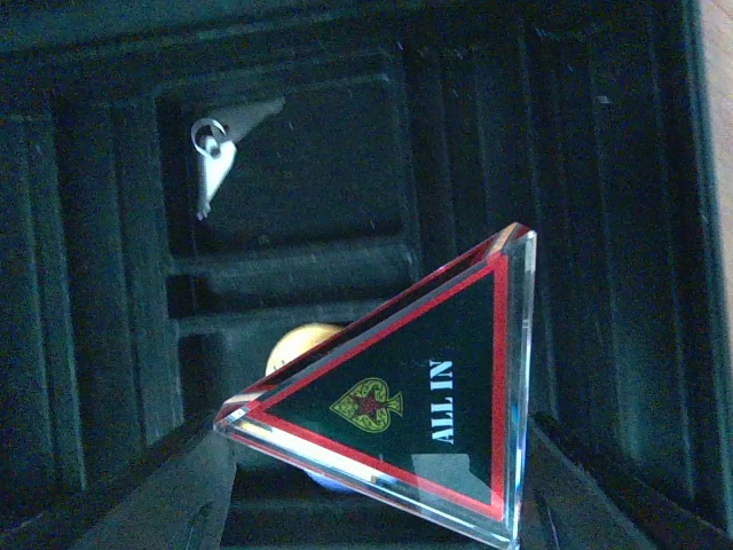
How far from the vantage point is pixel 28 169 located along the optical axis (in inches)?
7.85

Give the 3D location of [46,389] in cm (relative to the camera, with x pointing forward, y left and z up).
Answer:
(19.8, 14.4, -5.1)

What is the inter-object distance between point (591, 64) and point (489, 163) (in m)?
0.054

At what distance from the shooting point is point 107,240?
0.194m

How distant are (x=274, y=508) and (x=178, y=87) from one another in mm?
172

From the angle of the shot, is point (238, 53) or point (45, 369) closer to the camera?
point (238, 53)

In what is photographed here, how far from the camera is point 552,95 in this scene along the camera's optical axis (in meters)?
0.172

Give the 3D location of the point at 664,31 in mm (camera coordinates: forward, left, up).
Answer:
(160, -107, 87)

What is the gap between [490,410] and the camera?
0.280ft

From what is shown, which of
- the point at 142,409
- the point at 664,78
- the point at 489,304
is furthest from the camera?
the point at 142,409

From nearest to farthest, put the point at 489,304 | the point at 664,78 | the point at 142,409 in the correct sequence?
the point at 489,304
the point at 664,78
the point at 142,409

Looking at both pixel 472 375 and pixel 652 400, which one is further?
pixel 652 400

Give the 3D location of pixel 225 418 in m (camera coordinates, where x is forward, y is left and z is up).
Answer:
(0.088, 0.028, -0.029)

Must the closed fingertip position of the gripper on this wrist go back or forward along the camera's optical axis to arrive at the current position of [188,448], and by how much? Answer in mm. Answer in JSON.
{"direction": "back", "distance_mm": 23}

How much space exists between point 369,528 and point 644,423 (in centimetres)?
11.0

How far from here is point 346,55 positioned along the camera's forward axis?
174mm

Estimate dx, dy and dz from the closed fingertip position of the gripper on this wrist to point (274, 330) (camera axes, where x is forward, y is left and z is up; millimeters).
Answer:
(94, 40, 10)

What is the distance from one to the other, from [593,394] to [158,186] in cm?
18.9

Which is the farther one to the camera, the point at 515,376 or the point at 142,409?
the point at 142,409

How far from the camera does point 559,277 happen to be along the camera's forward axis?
0.569 ft

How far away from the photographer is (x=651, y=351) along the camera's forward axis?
16.6cm

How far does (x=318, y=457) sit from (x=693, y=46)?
0.177 m

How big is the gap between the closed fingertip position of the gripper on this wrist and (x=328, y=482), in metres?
0.096

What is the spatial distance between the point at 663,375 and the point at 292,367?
14.7 centimetres

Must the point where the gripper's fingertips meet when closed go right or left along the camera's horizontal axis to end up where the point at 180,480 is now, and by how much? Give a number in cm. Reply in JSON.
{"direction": "left", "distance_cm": 3.0}

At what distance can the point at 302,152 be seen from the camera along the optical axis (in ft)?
0.615

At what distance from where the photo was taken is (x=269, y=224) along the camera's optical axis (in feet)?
0.622
